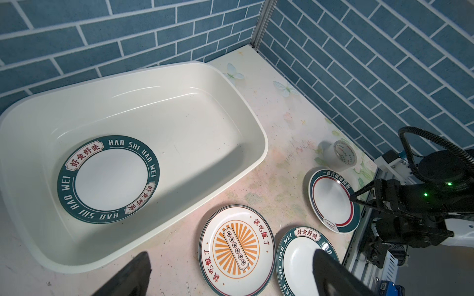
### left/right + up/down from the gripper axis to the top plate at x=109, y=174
Shift 10.1 in to the left and 3.7 in down.

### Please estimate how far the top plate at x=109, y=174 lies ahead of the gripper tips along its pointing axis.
9.9 in or so.

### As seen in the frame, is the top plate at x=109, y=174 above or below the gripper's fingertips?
In the frame, the top plate at x=109, y=174 is above the gripper's fingertips.

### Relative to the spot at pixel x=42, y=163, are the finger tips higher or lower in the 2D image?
In the 2D image, the finger tips appear lower than the spot at pixel x=42, y=163.

